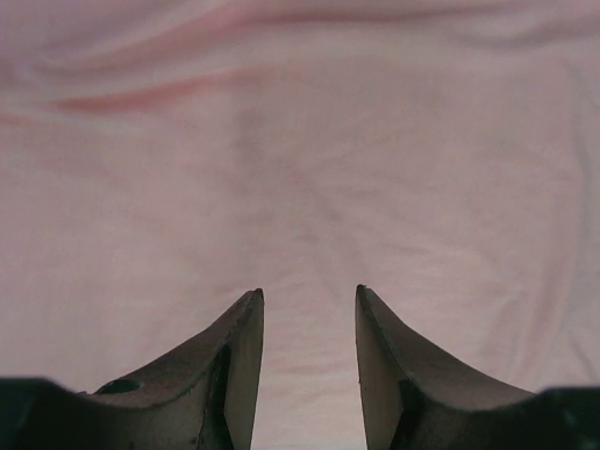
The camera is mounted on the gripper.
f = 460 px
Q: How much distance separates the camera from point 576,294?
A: 293mm.
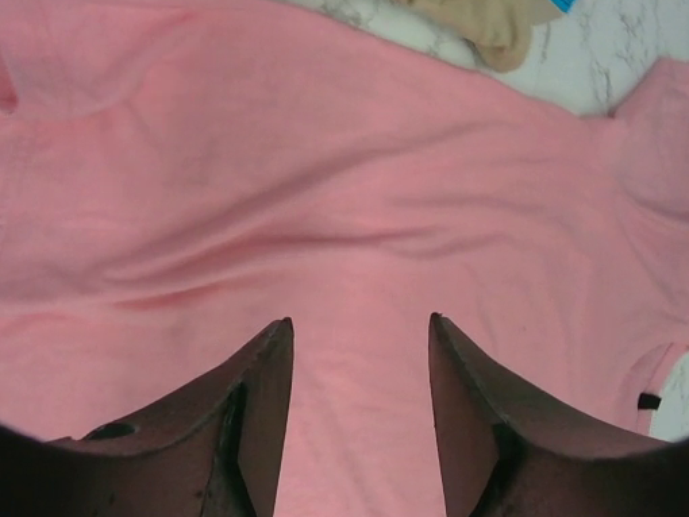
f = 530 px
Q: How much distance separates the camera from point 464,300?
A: 390mm.
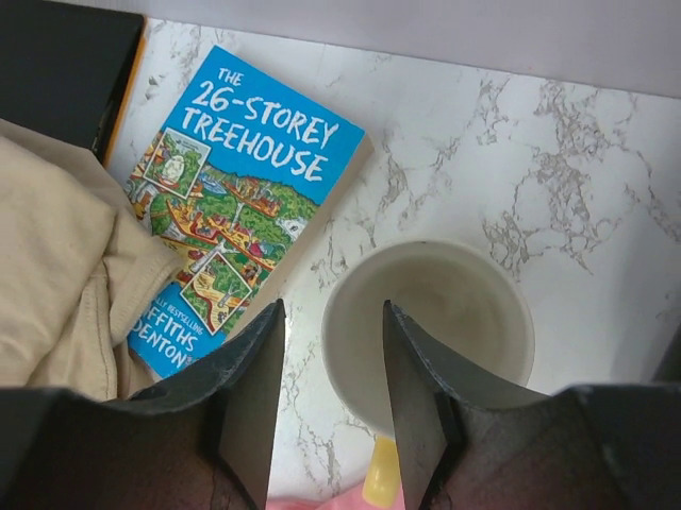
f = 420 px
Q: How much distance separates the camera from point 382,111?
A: 275mm.
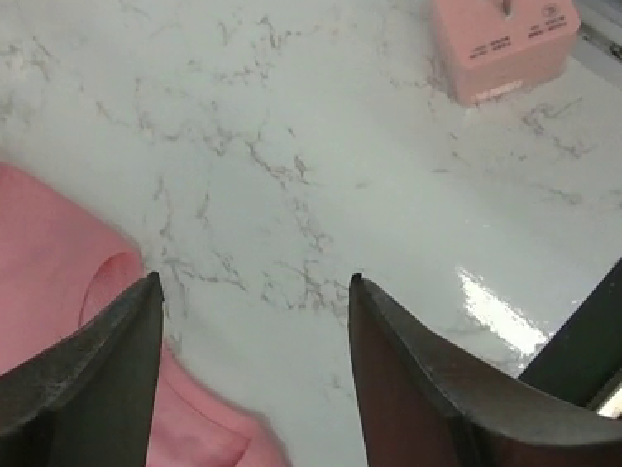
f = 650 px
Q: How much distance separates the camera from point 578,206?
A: 367mm.
